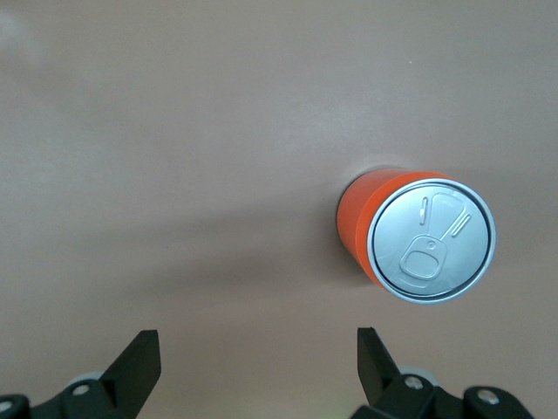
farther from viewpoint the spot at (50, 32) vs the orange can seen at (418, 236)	spot at (50, 32)
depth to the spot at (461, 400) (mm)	102
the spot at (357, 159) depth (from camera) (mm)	620
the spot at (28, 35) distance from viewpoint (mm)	594
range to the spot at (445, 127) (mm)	608
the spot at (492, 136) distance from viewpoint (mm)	609
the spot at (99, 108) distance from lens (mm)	612
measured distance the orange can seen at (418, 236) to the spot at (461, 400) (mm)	353
